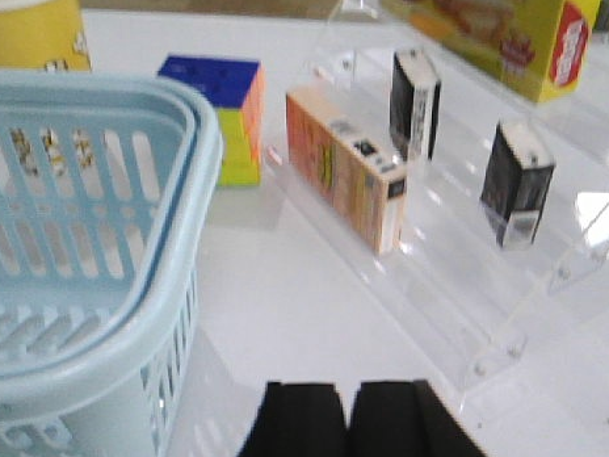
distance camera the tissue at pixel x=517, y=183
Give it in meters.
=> 0.404
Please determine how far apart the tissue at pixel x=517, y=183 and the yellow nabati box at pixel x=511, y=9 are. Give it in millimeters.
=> 122
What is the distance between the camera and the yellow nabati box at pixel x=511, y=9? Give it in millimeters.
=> 434
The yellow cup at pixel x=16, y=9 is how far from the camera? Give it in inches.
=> 19.1
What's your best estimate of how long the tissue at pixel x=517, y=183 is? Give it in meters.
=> 0.081
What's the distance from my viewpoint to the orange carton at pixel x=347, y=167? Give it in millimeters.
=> 522
